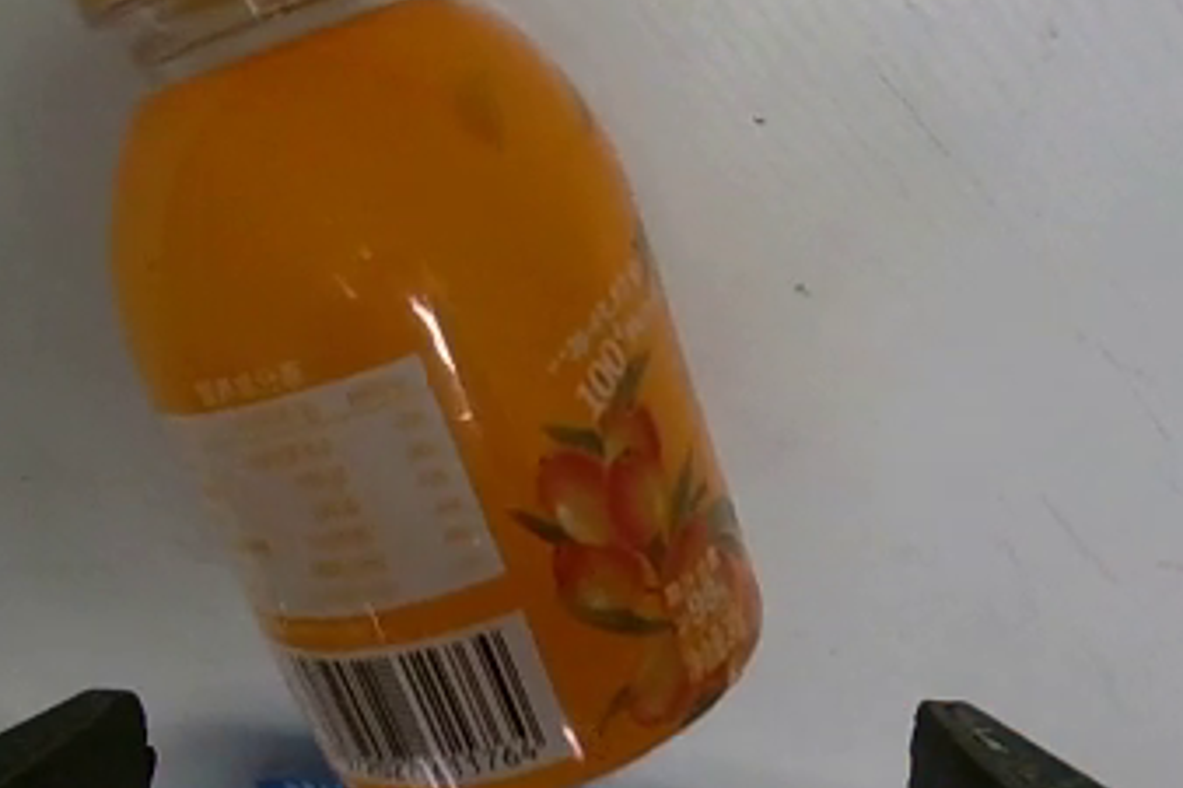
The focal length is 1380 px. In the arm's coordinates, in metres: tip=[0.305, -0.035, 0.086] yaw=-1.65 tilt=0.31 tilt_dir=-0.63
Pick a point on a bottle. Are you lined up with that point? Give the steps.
Bottle: at (390, 288)
Spot straight below the gripper: (513, 695)
Offset right in the picture ≈ -0.010 m
Offset up in the picture ≈ 0.042 m
Picture right, in the arm's axes = (cos(yaw), sin(yaw)) = (cos(-1.65), sin(-1.65)) = (-0.079, -0.997)
Picture up, in the arm's axes = (-sin(yaw), cos(yaw)) = (0.997, -0.079)
Move = offset right × picture right + offset up × picture up = -0.010 × (-0.079, -0.997) + 0.042 × (0.997, -0.079) = (0.043, 0.007) m
Goal = tip + move = (0.305, -0.035) + (0.043, 0.007) = (0.348, -0.028) m
Length of the move = √(0.043² + 0.007²) = 0.044 m
Lined up (within 0.02 m)? 0.044 ≥ 0.02, so no
